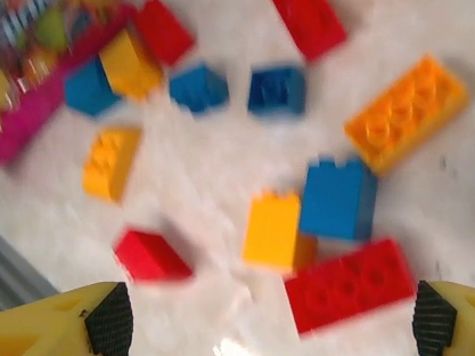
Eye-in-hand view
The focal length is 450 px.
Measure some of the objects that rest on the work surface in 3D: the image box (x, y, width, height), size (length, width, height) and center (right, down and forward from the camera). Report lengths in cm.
- blue toy brick: [300, 157, 78, 84]; [4.2, 3.3, 3.2]; [5.9, 1.4, 24.9] cm
- yellow toy brick: [243, 193, 74, 79]; [4.1, 3.4, 3.2]; [2.9, 3.2, 26.3] cm
- blue toy brick: [248, 65, 58, 51]; [3.4, 3.4, 2.4]; [2.8, -5.4, 29.2] cm
- blue toy brick: [169, 64, 60, 50]; [3.3, 2.3, 3.1]; [-2.6, -6.1, 32.5] cm
- yellow toy brick: [83, 127, 58, 75]; [5.8, 3.1, 2.0]; [-9.8, -1.3, 36.4] cm

